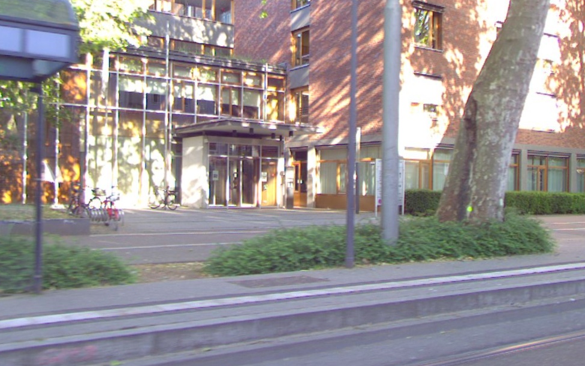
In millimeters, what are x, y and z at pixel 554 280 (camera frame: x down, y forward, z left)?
(1196, 8008, -3312)

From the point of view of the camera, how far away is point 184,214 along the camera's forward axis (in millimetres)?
20517

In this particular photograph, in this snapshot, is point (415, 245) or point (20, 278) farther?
point (415, 245)

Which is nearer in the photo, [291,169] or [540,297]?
[540,297]

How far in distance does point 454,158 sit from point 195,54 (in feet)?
65.0

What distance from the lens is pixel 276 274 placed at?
8.05 m

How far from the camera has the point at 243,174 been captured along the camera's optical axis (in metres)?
31.3

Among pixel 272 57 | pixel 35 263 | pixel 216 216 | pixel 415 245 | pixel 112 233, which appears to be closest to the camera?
pixel 35 263

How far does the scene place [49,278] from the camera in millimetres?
6689

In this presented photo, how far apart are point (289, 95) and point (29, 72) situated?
2655 centimetres

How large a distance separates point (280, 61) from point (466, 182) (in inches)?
878

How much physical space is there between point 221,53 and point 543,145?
17.8 meters

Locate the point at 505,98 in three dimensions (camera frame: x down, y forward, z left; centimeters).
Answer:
(-148, 1118, -381)

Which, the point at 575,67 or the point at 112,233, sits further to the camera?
the point at 575,67

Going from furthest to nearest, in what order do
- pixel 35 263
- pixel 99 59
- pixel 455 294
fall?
pixel 99 59 > pixel 455 294 > pixel 35 263

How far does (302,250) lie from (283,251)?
296 mm

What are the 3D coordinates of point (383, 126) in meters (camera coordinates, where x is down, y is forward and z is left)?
(-0.90, 10.06, -1.49)

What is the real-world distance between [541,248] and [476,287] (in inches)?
197

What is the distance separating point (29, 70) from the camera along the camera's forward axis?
19.8 ft

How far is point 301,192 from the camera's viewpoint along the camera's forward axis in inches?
1233

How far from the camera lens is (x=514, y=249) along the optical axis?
36.2ft

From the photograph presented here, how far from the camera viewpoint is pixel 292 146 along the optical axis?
31847 mm

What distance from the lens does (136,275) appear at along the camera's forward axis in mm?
8824
